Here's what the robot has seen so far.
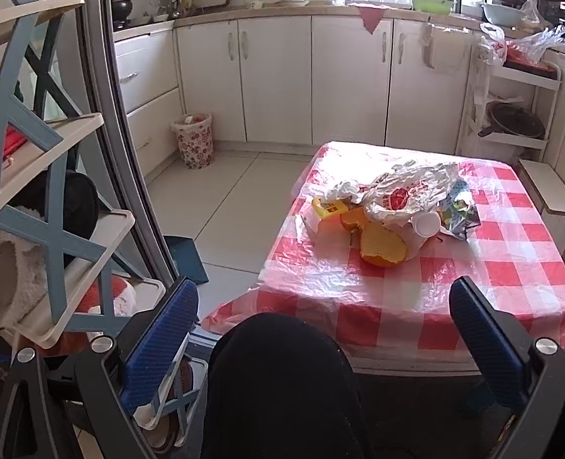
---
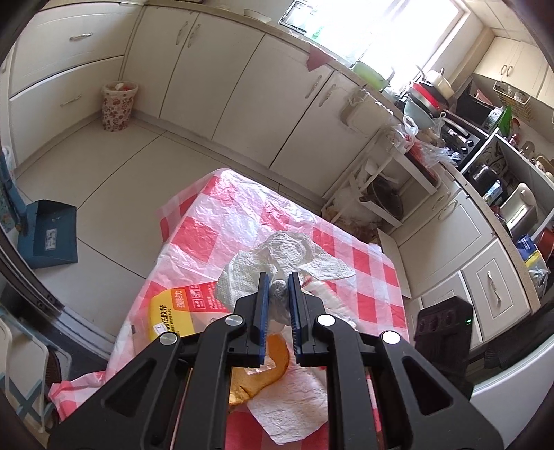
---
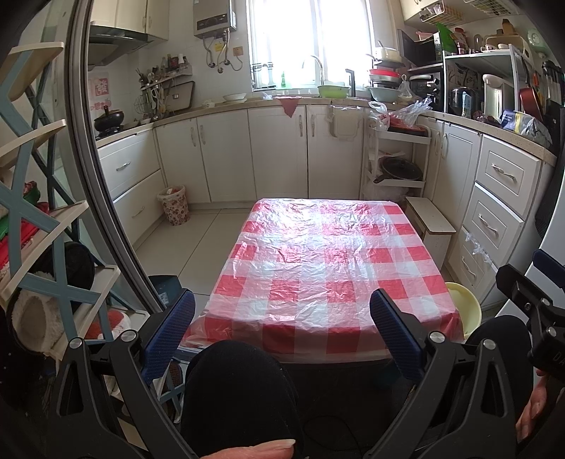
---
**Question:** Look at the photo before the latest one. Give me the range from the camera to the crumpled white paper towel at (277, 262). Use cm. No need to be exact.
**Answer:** 12 centimetres.

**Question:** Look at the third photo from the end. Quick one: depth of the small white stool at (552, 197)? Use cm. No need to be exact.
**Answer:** 79 centimetres.

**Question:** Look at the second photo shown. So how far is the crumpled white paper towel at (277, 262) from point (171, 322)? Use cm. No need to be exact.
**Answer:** 13 centimetres.

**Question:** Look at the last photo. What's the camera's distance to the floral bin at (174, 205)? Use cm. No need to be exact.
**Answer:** 143 centimetres.

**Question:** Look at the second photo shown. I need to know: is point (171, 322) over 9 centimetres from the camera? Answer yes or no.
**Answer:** Yes.

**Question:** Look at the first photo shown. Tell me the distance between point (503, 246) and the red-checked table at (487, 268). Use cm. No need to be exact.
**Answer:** 7 centimetres.

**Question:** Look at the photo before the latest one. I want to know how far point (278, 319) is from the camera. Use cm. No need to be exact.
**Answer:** 10 centimetres.

